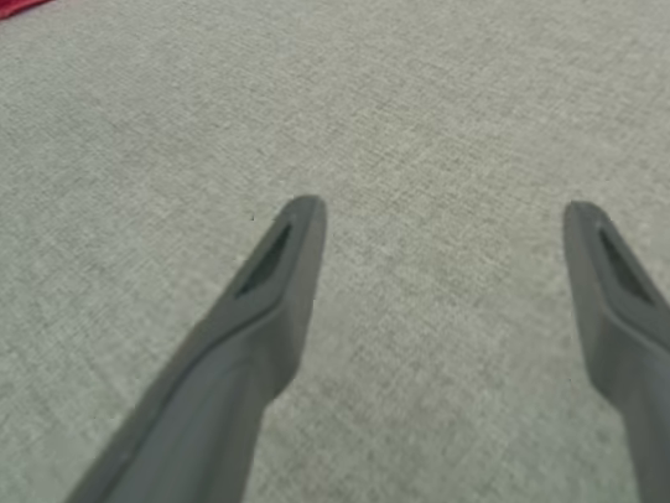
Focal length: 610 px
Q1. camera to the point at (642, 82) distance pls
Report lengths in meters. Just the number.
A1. 0.168

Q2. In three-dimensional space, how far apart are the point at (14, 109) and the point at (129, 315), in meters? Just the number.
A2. 0.131

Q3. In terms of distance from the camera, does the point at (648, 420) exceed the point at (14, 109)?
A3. no

